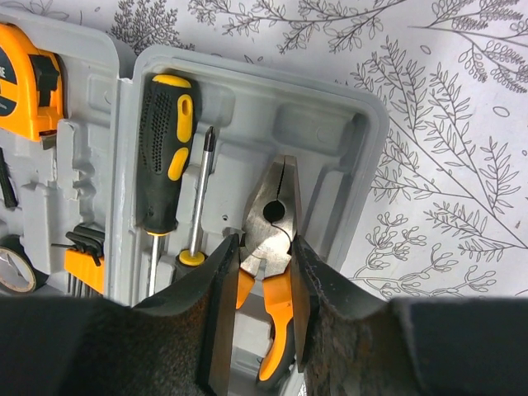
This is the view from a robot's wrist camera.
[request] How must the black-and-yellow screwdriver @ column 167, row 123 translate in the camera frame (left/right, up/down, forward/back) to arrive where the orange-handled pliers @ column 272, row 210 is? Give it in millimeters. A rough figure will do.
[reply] Right by 54 millimetres / down by 44 millimetres / back by 19 millimetres
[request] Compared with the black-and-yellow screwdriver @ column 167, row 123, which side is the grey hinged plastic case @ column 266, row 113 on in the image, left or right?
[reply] Right
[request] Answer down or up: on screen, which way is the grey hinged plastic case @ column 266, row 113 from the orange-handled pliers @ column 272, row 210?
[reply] Up
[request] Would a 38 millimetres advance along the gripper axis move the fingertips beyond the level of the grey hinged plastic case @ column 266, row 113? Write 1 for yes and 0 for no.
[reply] 0
